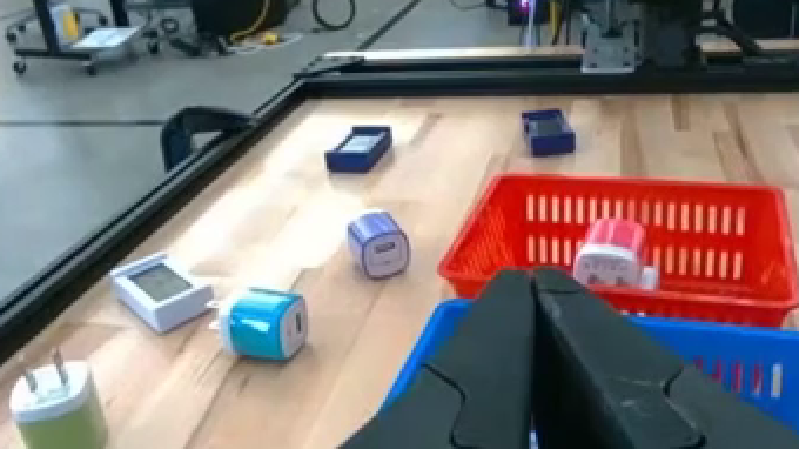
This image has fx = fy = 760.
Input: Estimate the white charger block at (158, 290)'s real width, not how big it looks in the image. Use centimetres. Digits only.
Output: 3.7
